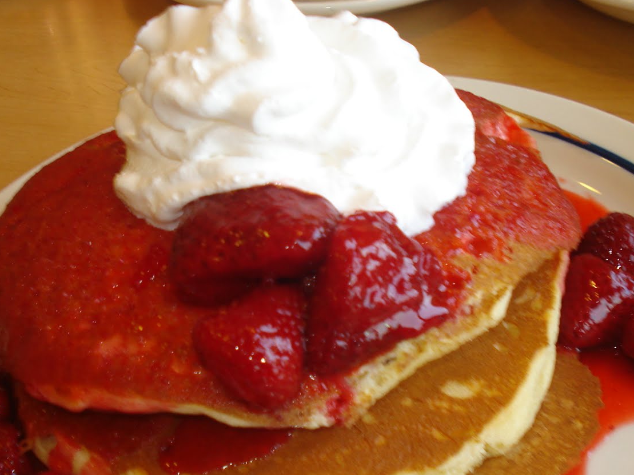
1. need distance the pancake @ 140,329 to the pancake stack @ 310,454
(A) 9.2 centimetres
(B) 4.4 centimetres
B
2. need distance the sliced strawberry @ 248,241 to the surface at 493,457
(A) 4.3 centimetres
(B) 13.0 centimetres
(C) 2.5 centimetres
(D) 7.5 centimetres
D
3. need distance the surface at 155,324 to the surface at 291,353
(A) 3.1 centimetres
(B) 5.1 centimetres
A
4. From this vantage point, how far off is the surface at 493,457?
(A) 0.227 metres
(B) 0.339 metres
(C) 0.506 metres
A
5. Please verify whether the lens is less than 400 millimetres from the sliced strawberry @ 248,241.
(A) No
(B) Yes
B
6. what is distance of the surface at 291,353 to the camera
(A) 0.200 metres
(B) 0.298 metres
A
